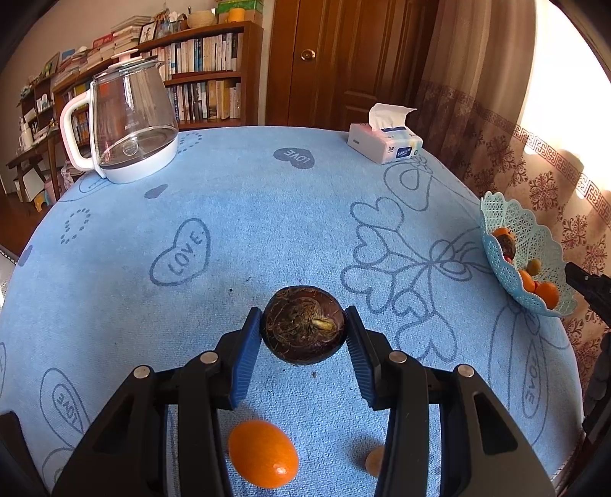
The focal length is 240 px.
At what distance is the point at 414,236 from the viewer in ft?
0.835

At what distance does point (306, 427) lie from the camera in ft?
0.392

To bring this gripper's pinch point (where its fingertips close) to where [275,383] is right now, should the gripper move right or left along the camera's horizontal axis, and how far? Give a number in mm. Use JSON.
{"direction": "left", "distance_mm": 19}

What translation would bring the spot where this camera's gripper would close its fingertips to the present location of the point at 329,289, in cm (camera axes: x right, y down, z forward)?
(2.3, -0.4, 6.6)

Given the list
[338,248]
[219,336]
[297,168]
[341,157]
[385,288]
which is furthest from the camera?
[341,157]

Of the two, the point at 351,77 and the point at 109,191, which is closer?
the point at 109,191

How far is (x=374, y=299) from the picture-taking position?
19.3 centimetres

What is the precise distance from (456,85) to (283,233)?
3.208 ft

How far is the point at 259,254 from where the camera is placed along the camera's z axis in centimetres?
21.3

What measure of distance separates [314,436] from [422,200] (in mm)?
320

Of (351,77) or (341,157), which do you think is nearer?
(341,157)

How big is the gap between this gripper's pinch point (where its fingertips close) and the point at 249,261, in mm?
94

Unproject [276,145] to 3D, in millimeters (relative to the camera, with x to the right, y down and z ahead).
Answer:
(-47, -184, 376)

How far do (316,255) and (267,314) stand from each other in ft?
0.378

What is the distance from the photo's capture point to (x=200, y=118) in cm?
102.6

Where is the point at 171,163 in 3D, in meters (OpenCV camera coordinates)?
(-0.210, -0.141, 0.314)

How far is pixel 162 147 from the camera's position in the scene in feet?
0.936

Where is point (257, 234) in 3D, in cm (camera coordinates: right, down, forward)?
(-4.5, -1.8, 22.9)

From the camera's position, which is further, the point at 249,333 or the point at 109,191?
the point at 109,191

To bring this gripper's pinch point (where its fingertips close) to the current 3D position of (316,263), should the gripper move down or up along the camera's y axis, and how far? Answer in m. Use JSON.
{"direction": "up", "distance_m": 0.024}

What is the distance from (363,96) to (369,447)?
138.4cm

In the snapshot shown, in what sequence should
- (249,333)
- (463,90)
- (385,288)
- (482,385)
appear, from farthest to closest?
1. (463,90)
2. (385,288)
3. (249,333)
4. (482,385)

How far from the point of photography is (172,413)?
111mm

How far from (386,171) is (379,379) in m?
0.355

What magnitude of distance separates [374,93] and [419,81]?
0.281m

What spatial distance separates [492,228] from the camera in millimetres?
272

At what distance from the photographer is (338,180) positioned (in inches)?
12.31
